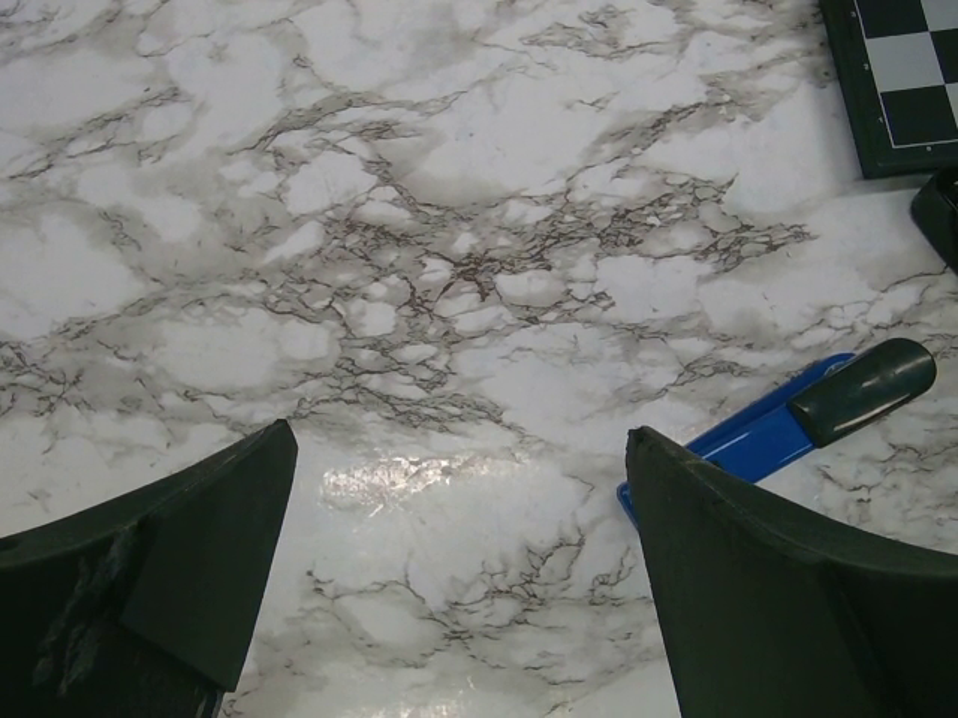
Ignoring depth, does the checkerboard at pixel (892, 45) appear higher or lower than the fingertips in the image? In the image, the checkerboard at pixel (892, 45) appears higher than the fingertips.
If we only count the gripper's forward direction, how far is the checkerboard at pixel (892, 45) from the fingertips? That'd be 27.4 cm.
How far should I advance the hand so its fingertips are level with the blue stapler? Approximately 7.4 cm.
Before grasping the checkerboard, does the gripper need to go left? no
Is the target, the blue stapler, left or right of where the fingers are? Right!
